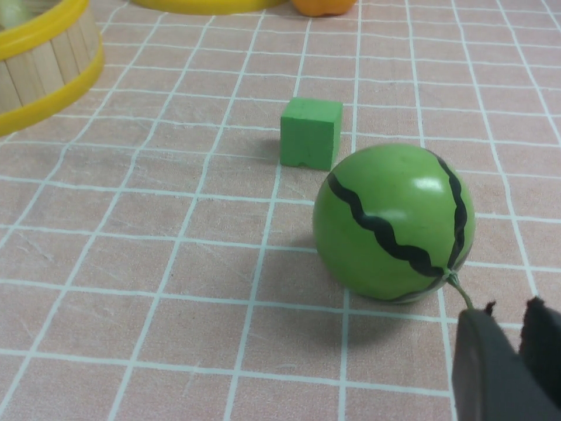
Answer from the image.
pixel [9, 303] farther than the toy melon at [394, 222] by: 5.4 cm
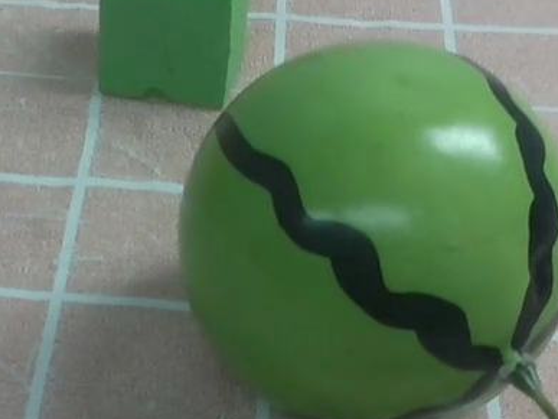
pixel [65, 184] farther than pixel [460, 301] by: 9.8 cm
